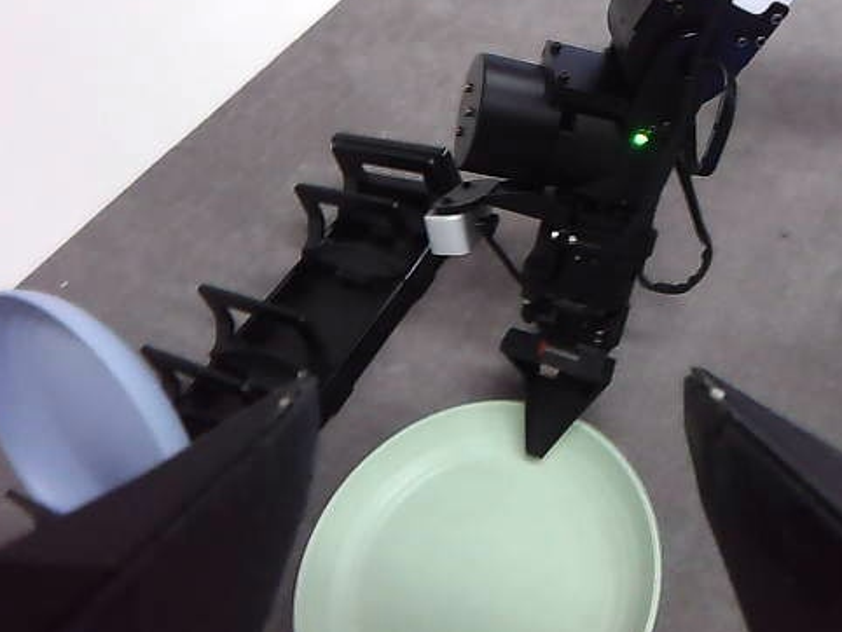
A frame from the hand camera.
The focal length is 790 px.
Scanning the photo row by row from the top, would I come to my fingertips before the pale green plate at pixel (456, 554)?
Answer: yes
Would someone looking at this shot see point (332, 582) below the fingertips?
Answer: yes
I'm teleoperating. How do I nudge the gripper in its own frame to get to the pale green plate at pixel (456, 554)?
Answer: left by 2.6 cm / down by 25.4 cm / forward by 24.5 cm
